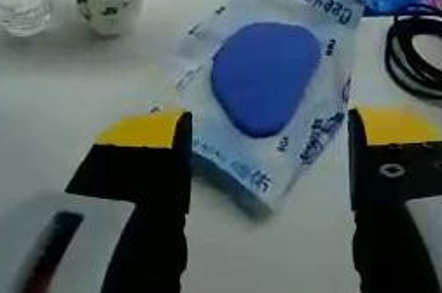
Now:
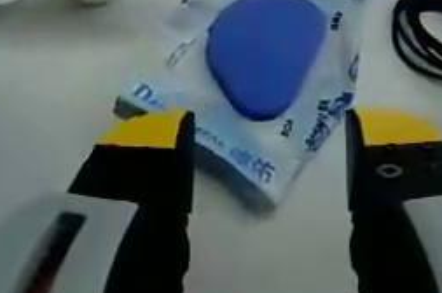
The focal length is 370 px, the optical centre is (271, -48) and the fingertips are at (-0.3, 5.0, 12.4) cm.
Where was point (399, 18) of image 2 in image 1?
[391, 42]
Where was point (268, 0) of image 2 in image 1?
[267, 30]
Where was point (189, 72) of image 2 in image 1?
[196, 96]
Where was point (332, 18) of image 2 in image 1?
[327, 44]
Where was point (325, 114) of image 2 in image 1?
[318, 131]
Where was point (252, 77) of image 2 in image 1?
[252, 99]
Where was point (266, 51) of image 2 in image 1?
[265, 75]
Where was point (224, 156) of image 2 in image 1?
[226, 168]
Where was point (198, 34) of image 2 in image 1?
[203, 61]
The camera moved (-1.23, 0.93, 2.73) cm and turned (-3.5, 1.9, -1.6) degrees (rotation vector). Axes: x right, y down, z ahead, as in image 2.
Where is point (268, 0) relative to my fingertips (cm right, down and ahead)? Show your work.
In image 1: (267, 30)
Lens distortion: small
With the camera's turn undone = (267, 30) rotated by (3.5, -1.9, 1.6) degrees = (253, 6)
Shift in x = 253 - 268 = -15 px
Pixels from centre = 253 - 271 = -18 px
Depth = (focal length × move right - pixels from centre × move ahead) / shift = (370 × (-1.23) - (-18) × 2.73) / (-15) = (-455.1 - (-49.14)) / (-15) = -405.96 / (-15) = 27.1 cm
Right of the camera = (x - centre x) × depth / focal length = (268 - 271) × 27.1 / 370 = -0.2 cm
Down from the camera = (y - centre y) × depth / focal length = (0 - (-48)) × 27.1 / 370 = 3.5 cm
From the fingertips = (right, down, depth) - fingertips = (-0.2, 3.5, 27.1) - (-0.3, 5.0, 12.4) = (0.1, -1.5, 14.7) cm
If I closed now, would that point be between the fingertips? no
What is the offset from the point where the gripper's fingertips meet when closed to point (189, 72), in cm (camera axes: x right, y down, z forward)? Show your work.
In image 1: (196, 96)
Lens distortion: too large to triangulate
Estimated depth ≈ 21.2 cm
Right of the camera ≈ -5.0 cm
Down from the camera ≈ 7.3 cm
From the fingertips = (right, down, depth) - fingertips = (-5.0, 7.3, 21.2) - (-0.3, 5.0, 12.4) = (-4.7, 2.3, 8.8) cm
If I closed now, would that point be between the fingertips? no
